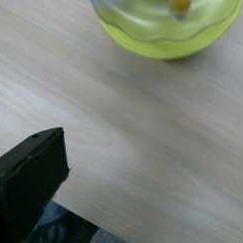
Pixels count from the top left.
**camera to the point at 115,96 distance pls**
The point at 115,96 sits about 163 mm away.

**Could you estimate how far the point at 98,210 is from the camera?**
About 170 mm from the camera.

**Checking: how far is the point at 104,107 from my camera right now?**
Somewhere near 164 mm.

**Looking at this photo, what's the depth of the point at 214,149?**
Estimated at 154 mm.

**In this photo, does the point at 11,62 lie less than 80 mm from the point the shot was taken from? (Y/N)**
N

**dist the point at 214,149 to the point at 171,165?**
Best guess: 34 mm.

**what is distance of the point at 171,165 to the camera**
Approximately 159 mm.

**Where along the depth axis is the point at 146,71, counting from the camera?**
Estimated at 158 mm.

